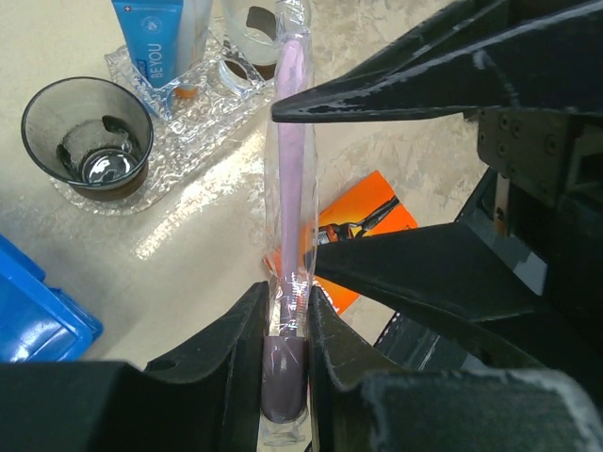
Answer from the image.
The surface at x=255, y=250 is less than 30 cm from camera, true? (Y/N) N.
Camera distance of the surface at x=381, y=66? About 12.6 cm from the camera.
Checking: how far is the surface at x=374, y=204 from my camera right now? Looks like 43.5 cm.
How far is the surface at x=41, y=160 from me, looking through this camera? Its depth is about 24.8 cm.
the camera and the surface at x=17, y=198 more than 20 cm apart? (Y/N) Y.
